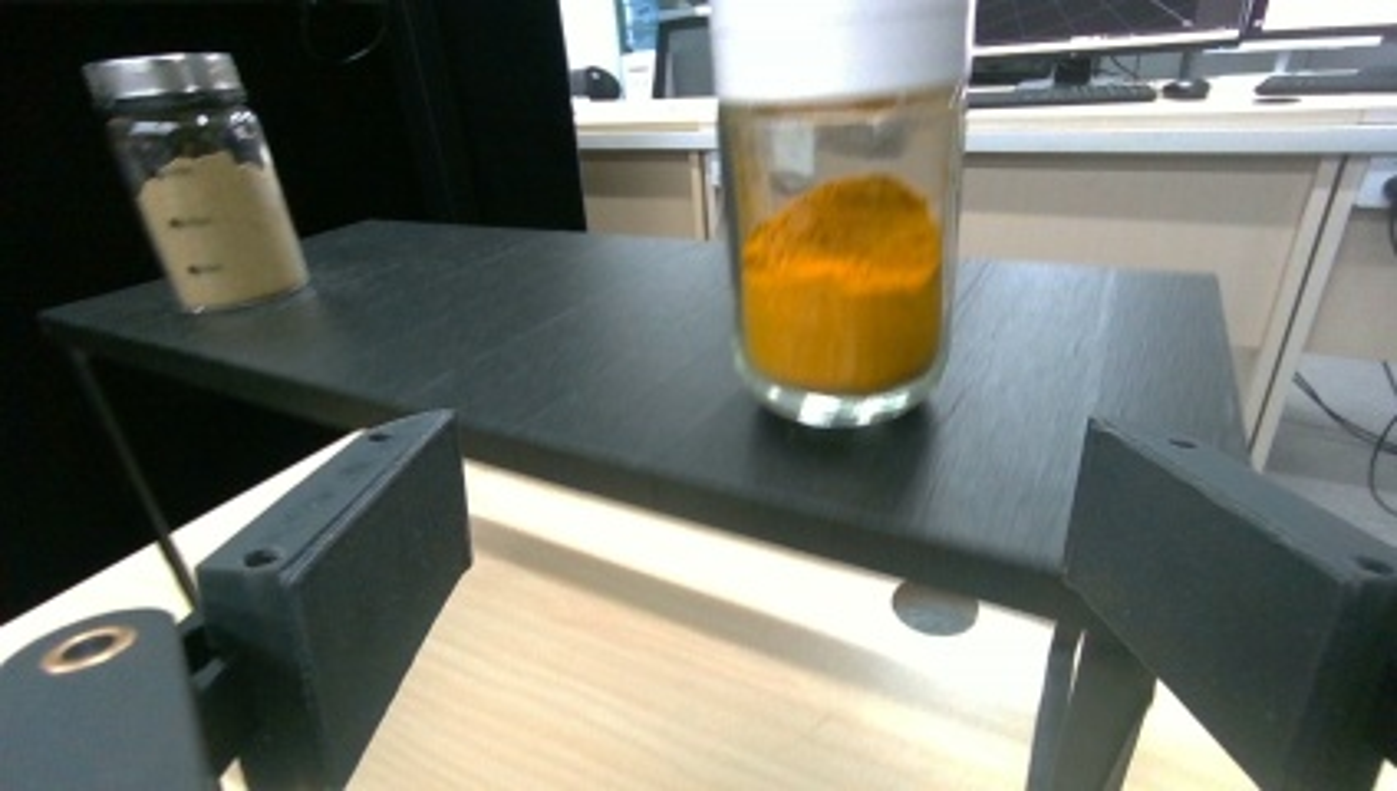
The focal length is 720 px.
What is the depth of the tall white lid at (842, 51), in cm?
17.8
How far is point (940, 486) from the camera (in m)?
0.19
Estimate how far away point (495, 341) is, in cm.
31.6
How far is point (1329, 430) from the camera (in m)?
1.61
